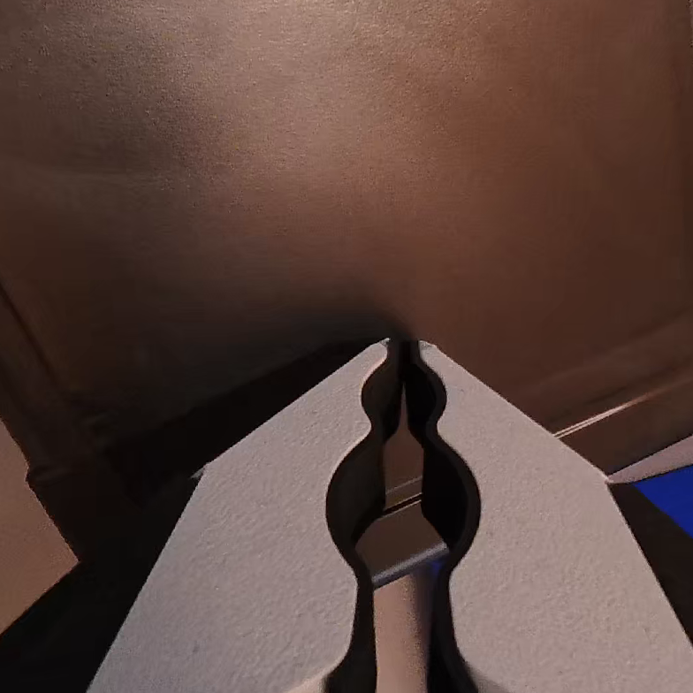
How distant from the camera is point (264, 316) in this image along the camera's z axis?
0.482ft

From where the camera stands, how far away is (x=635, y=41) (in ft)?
0.49

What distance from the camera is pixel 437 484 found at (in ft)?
0.34

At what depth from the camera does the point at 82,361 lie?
14.1 centimetres

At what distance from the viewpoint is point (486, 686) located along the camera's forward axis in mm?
65

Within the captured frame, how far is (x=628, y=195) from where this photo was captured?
16.0cm

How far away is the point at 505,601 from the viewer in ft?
0.24

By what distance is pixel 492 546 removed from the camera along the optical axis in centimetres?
8.1

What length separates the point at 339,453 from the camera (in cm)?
9.9
